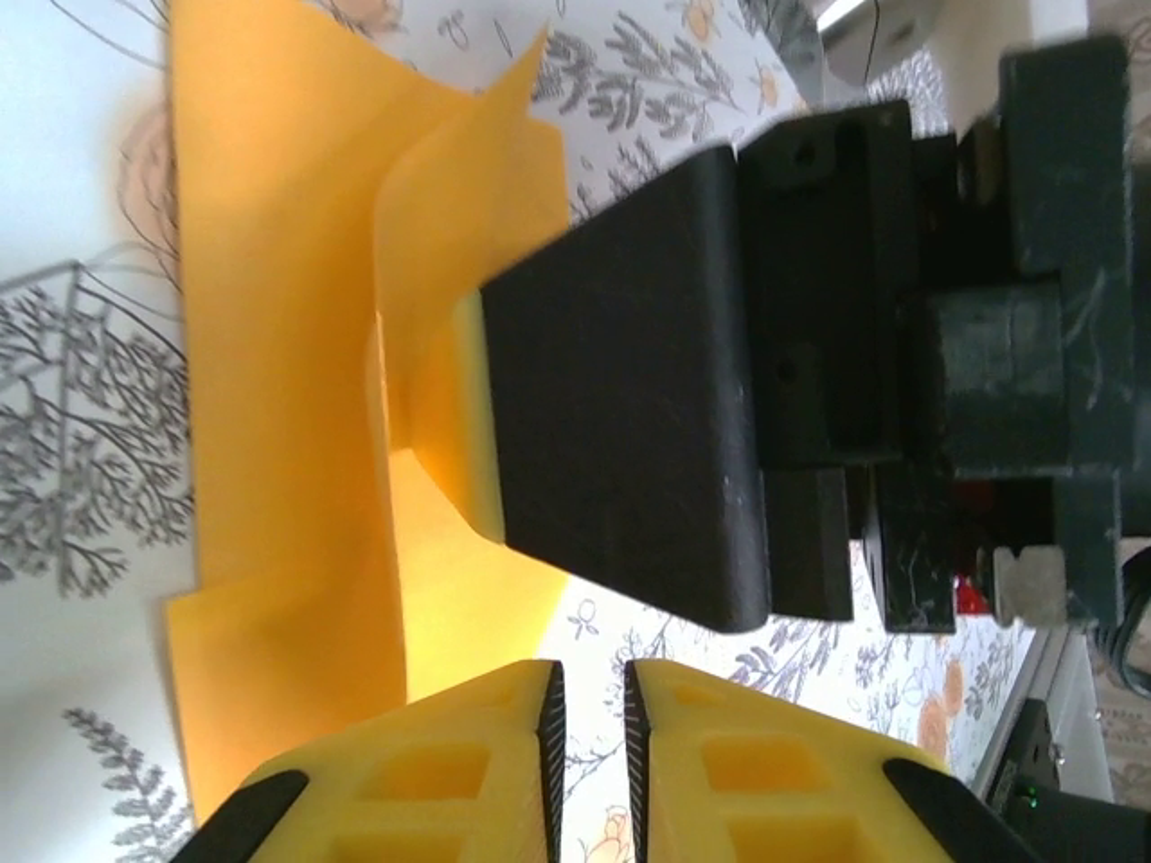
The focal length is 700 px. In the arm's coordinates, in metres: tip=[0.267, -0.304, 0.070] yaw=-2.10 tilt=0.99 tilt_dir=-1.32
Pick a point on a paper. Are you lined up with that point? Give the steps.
Paper: at (270, 360)
Spot straight below the gripper: (380, 654)
Gap right in the picture: about -0.024 m
Gap up in the picture: about 0.052 m
Picture right, in the arm's axes = (cos(yaw), sin(yaw)) = (cos(-2.10), sin(-2.10)) = (-0.505, -0.863)
Picture up, in the arm's axes = (-sin(yaw), cos(yaw)) = (0.863, -0.505)
Move = gap right * picture right + gap up * picture up = -0.024 * (-0.505, -0.863) + 0.052 * (0.863, -0.505) = (0.057, -0.006) m
Target = tip + move = (0.267, -0.304) + (0.057, -0.006) = (0.324, -0.310) m
Length of the move = sqrt(0.057^2 + (-0.006)^2) = 0.057 m
Lined up (within 0.02 m)? 0.057 >= 0.02, so no
